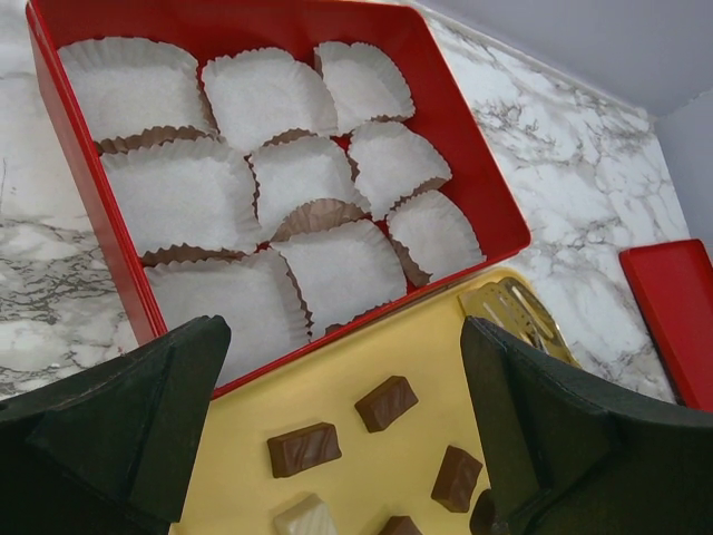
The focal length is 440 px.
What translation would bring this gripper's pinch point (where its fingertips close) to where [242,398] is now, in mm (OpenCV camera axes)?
(-57, 48, 85)

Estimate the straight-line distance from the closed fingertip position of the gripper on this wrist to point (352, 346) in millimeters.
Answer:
131

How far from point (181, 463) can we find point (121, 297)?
12.9cm

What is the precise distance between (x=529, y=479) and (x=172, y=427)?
0.086 m

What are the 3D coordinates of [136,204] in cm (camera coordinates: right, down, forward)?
(-12.2, -3.7, 23.6)

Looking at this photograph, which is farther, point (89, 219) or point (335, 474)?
point (335, 474)

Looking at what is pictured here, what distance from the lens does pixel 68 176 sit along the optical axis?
0.228m

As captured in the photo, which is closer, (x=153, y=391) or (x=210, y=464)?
(x=153, y=391)

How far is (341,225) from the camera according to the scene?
278mm

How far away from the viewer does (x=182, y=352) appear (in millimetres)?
116

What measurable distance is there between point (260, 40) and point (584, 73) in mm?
470

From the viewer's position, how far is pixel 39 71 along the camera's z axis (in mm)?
212

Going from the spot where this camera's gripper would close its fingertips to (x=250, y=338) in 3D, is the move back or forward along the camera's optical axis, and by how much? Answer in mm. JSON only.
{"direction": "forward", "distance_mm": 97}

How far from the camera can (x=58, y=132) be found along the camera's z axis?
0.723 ft

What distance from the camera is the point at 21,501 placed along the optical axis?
0.062 metres

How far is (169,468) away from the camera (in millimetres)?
108

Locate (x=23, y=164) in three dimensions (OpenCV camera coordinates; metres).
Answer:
(-0.171, -0.055, 0.219)

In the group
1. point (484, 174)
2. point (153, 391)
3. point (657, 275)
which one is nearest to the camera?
point (153, 391)

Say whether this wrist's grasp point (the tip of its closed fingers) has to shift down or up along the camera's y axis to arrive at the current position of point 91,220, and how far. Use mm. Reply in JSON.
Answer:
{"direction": "up", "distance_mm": 46}

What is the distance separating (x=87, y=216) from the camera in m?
0.227

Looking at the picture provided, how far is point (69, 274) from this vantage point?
8.45 inches

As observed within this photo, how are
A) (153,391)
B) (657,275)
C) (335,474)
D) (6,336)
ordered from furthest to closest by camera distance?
(657,275) → (335,474) → (6,336) → (153,391)

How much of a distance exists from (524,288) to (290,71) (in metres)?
0.246

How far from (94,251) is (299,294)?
0.108 m

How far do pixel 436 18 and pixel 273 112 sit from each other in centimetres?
25.3

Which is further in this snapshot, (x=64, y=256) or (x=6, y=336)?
(x=64, y=256)

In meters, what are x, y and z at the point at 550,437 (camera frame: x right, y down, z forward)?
(0.036, 0.031, 0.082)
